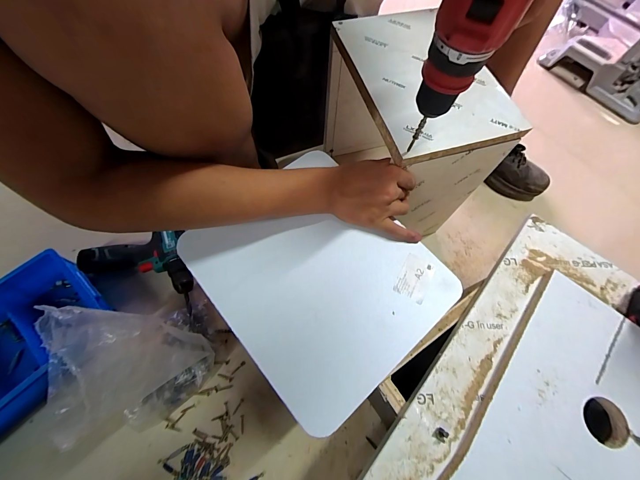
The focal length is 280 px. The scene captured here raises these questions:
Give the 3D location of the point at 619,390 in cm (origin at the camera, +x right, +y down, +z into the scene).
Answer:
(35.0, 17.6, 33.0)

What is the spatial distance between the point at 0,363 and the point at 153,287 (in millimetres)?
263

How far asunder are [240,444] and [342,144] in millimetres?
670

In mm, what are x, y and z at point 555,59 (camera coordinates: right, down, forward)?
(748, -573, 896)

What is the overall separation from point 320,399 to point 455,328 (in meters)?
0.201

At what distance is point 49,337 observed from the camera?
366mm

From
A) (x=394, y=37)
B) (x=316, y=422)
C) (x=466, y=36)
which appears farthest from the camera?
(x=394, y=37)

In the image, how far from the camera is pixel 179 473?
1.504 feet

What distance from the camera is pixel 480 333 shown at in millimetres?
373

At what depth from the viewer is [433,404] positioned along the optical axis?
335mm

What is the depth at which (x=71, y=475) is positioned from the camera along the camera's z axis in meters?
0.444

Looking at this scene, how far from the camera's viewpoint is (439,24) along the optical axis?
0.214m

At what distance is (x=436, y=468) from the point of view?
31.0 cm

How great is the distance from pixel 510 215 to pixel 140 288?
0.852 metres

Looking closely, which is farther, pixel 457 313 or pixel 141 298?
pixel 141 298

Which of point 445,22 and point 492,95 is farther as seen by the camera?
point 492,95

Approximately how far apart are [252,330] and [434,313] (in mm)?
226

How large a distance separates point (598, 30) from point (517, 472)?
131.3 cm

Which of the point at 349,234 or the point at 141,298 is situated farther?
the point at 141,298

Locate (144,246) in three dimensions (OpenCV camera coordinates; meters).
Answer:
(-0.363, 0.014, 0.584)

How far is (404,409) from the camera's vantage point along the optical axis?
1.126 feet

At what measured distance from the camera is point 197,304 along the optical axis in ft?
1.831

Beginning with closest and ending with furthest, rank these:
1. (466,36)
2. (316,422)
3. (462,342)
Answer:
(466,36) → (316,422) → (462,342)
